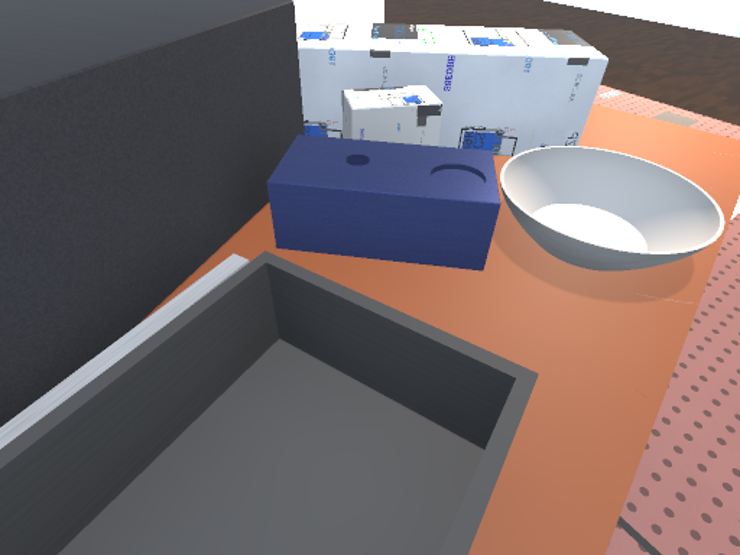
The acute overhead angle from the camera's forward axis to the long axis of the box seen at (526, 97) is 89°.
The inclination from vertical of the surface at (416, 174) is 90°.
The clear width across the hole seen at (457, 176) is 1.2 in.
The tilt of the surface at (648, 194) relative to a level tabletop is 51°.
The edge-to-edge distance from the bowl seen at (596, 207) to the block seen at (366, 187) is 0.2 in.
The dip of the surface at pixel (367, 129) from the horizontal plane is 90°.
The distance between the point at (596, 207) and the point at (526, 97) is 4.0 in.
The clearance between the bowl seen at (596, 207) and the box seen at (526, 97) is 2.0 in.
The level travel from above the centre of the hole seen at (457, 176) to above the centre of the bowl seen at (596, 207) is 3.5 in.
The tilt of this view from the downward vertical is 49°.
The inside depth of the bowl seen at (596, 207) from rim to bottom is 1.2 in.
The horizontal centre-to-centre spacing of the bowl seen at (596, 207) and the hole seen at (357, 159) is 5.7 in.
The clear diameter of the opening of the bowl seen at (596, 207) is 4.6 in.
